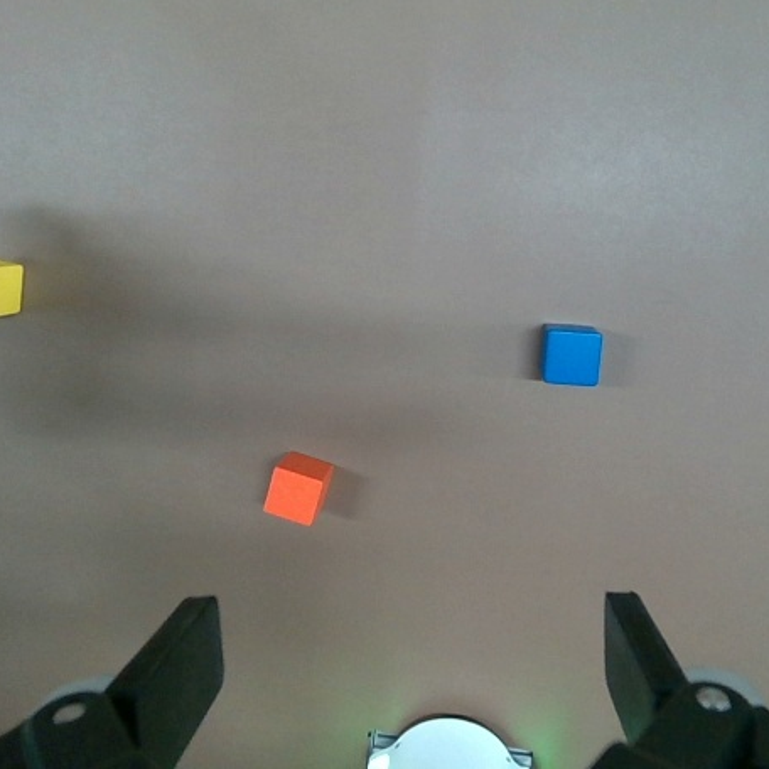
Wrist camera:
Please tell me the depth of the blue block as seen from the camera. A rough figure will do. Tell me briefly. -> Maybe 0.59 m.
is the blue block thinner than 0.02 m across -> no
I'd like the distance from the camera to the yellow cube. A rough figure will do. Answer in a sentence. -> It's about 0.63 m away.
